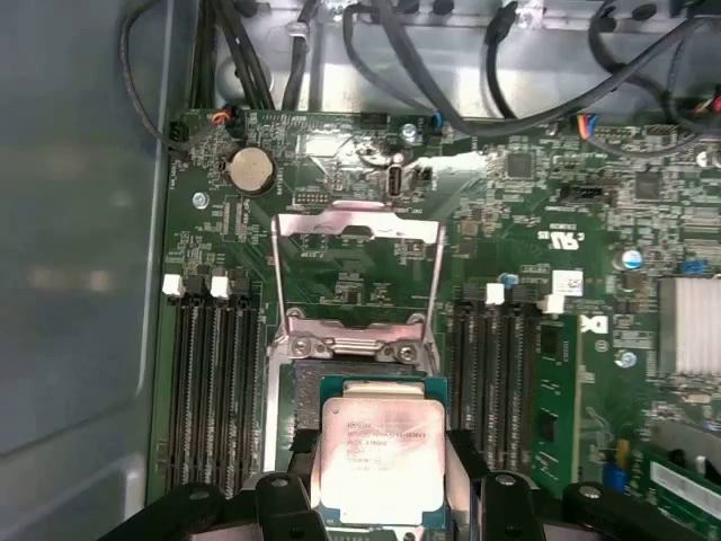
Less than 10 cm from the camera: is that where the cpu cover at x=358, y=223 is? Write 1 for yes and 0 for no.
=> 0
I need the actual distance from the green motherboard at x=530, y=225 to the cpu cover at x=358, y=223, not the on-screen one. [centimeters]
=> 7.7 cm
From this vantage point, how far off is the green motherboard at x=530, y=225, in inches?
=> 7.9 in
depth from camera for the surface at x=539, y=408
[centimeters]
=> 18.4 cm
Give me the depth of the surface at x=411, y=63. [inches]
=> 6.2 in
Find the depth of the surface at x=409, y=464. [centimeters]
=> 15.2 cm
